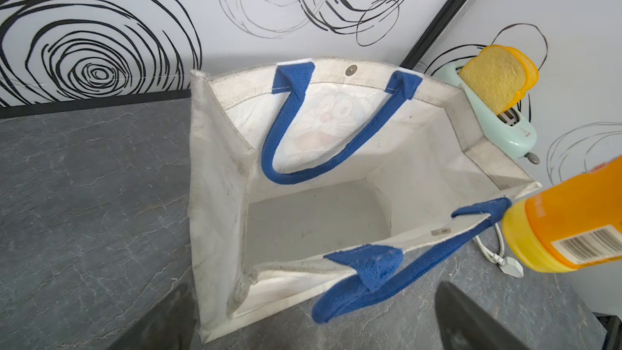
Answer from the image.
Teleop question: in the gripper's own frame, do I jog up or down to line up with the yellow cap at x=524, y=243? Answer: down
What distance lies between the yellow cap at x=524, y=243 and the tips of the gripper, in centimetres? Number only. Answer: 16.0
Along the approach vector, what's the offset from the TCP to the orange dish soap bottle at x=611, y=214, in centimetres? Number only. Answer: 4.1
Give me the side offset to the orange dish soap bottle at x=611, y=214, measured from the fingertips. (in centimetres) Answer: 15.4 right
